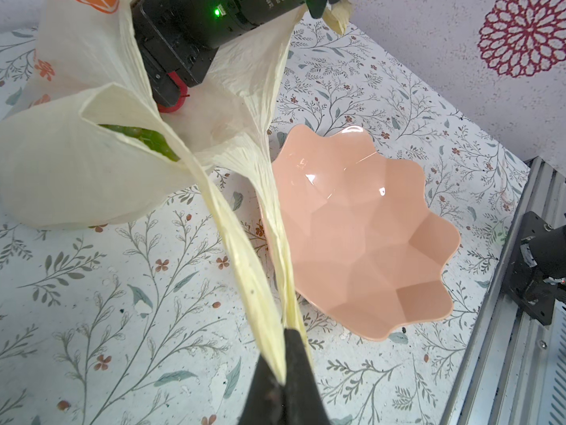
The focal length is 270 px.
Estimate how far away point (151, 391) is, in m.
0.225
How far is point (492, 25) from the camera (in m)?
0.559
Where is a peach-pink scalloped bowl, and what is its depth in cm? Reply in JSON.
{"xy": [374, 247], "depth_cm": 35.0}
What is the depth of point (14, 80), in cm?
33.2
